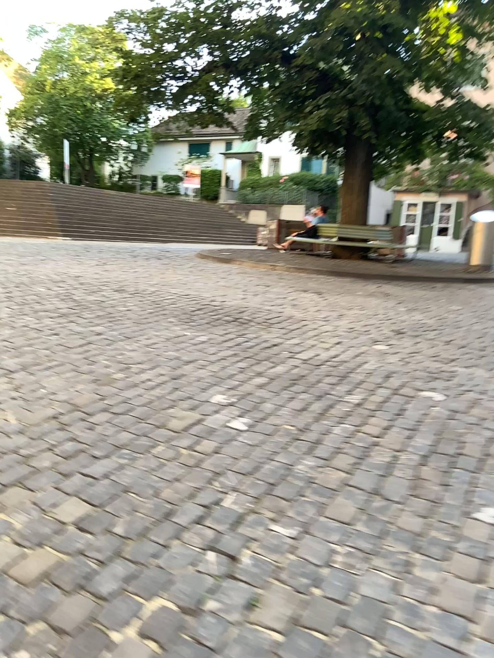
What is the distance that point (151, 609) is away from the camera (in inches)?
65.2

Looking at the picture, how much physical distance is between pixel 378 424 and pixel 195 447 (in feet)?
3.67

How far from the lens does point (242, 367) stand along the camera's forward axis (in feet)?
13.1

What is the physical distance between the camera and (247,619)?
165 cm

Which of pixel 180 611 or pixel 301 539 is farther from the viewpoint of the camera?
pixel 301 539

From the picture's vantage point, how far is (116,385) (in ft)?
11.2

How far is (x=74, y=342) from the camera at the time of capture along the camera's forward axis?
4.23 m

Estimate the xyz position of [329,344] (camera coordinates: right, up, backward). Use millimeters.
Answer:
(726, -197, -4773)

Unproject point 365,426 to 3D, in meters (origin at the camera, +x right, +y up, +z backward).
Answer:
(0.68, -0.60, -3.12)

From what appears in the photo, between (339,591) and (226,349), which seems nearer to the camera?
(339,591)

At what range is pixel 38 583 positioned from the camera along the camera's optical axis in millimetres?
1717

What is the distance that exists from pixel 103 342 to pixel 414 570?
3.00 meters

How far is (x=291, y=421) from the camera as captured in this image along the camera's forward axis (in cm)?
312

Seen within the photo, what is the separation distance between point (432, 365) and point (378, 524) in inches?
97.2

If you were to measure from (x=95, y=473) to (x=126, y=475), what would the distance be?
0.13m

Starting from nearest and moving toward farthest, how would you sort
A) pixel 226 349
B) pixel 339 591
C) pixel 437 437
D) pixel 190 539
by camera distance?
pixel 339 591
pixel 190 539
pixel 437 437
pixel 226 349

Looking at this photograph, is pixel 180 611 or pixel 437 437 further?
pixel 437 437

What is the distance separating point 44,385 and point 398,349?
9.65 feet

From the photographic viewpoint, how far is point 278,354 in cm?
437

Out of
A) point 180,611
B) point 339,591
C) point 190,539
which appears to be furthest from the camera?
point 190,539

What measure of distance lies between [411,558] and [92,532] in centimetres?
116

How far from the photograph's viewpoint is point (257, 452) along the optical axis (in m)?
2.71

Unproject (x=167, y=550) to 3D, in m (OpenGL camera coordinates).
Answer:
(-0.28, -0.80, -1.92)
